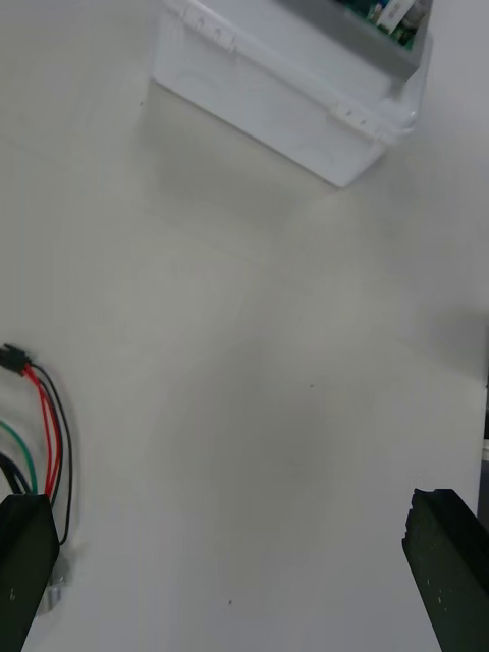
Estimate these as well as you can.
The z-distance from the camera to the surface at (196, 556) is 283 millimeters.
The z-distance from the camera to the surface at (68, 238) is 320 millimeters.
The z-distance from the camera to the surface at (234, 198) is 386 millimeters.
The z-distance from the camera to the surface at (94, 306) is 311 millimeters.
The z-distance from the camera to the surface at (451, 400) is 404 millimeters.
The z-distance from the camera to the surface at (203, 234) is 362 millimeters.
